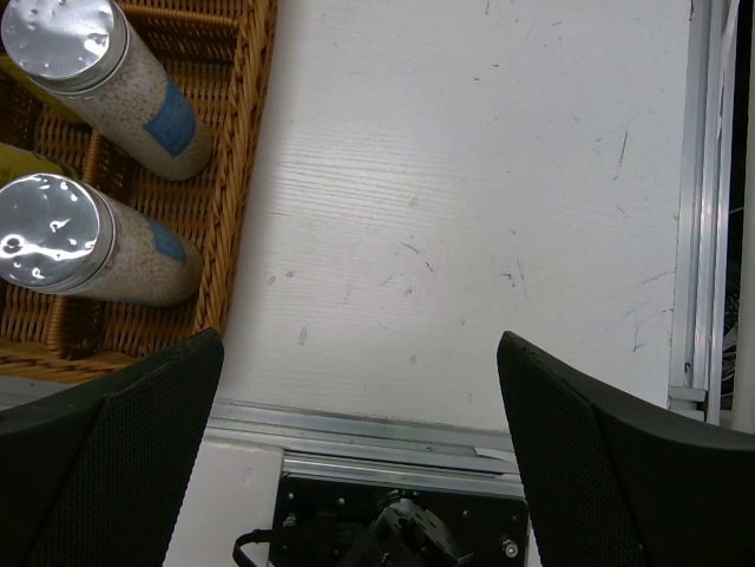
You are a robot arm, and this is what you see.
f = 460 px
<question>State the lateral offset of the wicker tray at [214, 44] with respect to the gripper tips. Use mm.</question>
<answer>125 mm to the left.</answer>
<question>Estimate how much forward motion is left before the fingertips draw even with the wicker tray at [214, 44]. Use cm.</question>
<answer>29.5 cm.</answer>
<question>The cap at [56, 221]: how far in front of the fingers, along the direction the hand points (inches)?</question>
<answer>3.1 in.</answer>
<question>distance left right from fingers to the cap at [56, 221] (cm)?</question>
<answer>14.6 cm to the left.</answer>
